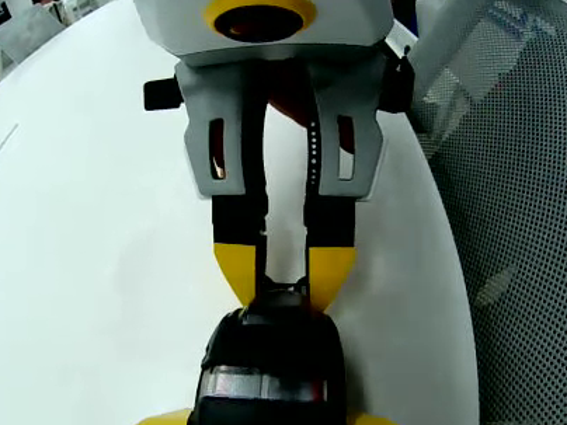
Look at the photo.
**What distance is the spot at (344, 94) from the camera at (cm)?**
The camera is 11.0 centimeters from the spot at (344, 94).

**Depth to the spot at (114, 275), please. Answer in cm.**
Estimated at 17.7 centimeters.

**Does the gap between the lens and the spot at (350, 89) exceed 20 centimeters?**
no

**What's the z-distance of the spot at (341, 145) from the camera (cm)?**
About 12.2 centimeters from the camera.

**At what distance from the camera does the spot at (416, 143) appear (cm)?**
About 24.7 centimeters.

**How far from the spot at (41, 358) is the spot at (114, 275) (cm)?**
Best guess: 8.7 centimeters.

